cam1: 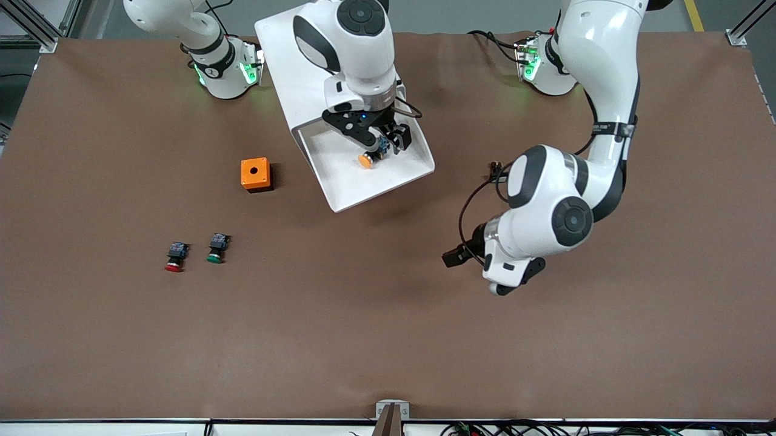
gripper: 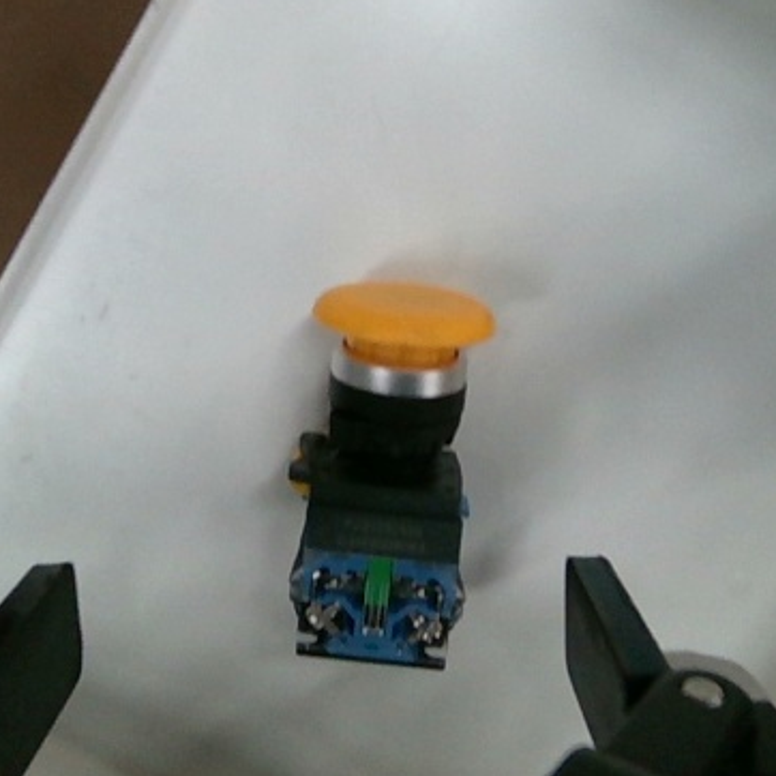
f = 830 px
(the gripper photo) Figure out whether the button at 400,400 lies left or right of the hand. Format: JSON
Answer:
{"value": "right"}
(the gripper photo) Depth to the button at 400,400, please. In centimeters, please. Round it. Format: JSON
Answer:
{"value_cm": 17}
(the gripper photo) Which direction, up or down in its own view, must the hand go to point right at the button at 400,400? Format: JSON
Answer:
{"value": "up"}
